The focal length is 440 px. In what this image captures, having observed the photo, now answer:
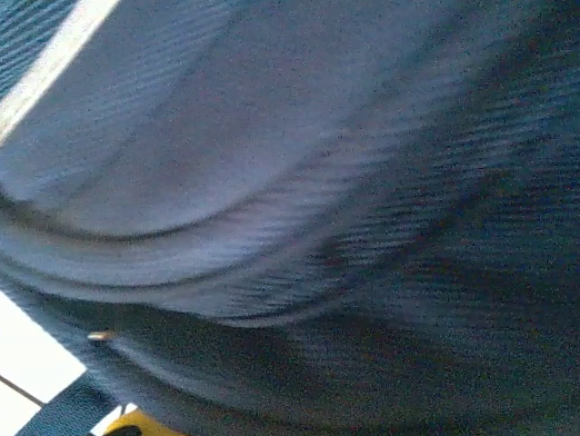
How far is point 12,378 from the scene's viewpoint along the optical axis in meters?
0.222

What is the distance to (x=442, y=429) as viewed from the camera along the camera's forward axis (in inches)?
2.41

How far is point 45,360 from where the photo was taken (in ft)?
0.702

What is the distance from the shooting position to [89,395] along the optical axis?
19.9cm

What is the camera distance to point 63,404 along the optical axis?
20.3cm

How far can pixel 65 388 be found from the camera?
0.204 metres

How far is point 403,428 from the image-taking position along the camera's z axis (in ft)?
0.203
